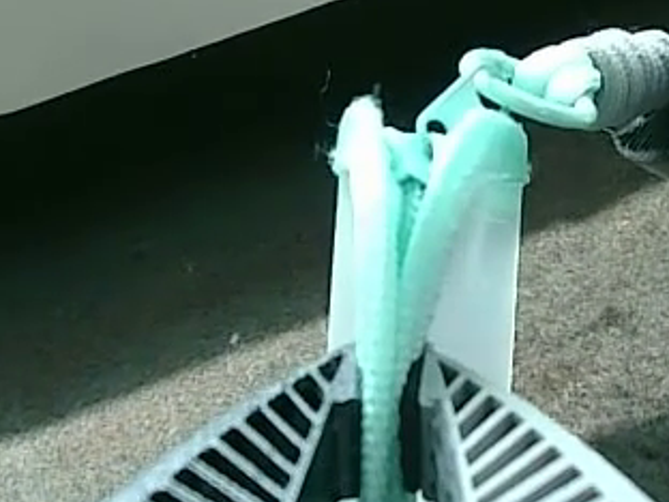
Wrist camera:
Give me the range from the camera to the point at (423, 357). 134 millimeters
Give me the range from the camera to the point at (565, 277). 421 millimeters
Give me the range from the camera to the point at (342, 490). 126 millimeters
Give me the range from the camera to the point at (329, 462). 123 millimeters
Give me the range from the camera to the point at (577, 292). 412 millimeters
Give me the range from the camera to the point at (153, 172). 549 millimeters
